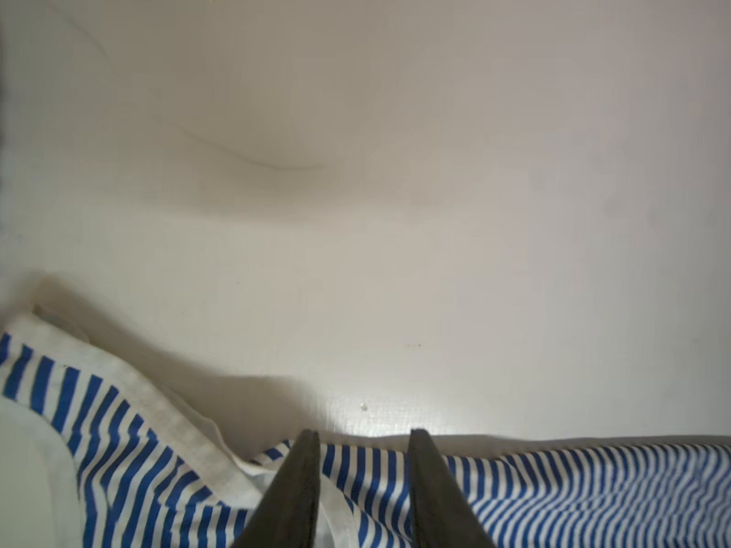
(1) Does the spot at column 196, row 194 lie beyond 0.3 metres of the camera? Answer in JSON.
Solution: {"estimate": false}
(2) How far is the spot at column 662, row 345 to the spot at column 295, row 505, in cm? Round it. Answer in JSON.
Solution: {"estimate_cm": 27}
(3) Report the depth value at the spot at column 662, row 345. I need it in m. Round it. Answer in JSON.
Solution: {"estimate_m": 0.22}
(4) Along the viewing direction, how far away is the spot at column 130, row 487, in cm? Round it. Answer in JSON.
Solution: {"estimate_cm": 16}
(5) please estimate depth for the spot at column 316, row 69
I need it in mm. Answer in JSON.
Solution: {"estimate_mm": 151}
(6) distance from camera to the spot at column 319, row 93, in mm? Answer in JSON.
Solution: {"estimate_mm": 153}
